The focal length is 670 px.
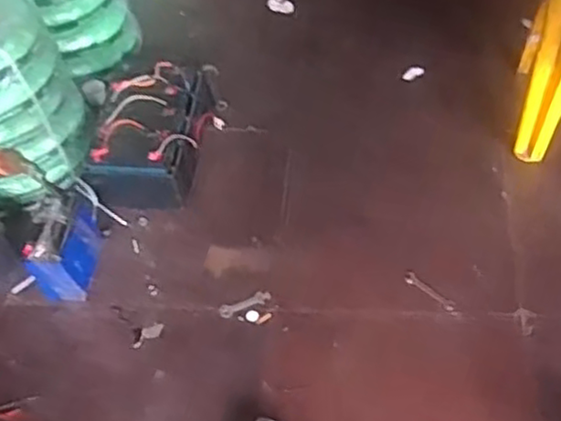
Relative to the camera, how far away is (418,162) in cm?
177.6

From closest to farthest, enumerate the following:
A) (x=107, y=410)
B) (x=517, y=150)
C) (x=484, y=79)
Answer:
(x=107, y=410) → (x=517, y=150) → (x=484, y=79)

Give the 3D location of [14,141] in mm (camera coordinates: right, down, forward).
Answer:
(-610, -149, 1822)

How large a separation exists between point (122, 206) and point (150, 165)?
0.593 feet

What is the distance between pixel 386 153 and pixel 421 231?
280mm

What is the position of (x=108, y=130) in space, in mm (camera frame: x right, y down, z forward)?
(-409, -188, 1863)

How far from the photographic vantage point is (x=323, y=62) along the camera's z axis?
2202 mm

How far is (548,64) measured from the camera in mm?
1643

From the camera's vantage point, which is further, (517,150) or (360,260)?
(517,150)

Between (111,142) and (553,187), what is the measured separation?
1197 millimetres

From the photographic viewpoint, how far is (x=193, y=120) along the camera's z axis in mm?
1951

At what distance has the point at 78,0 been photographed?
2078mm

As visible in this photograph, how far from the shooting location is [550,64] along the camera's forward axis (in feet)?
5.38

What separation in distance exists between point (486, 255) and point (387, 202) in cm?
28.8

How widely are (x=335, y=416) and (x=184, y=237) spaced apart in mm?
646

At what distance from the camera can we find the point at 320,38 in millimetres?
2273

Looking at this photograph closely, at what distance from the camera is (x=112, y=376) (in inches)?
64.18

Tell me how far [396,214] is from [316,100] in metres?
0.56

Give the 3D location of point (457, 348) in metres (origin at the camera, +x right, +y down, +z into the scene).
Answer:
(0.419, 0.325, 1.519)

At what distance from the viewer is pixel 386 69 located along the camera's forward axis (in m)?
2.16

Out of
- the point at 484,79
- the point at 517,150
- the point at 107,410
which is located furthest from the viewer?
the point at 484,79

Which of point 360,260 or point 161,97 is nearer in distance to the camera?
point 360,260

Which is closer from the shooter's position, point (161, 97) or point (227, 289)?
point (227, 289)
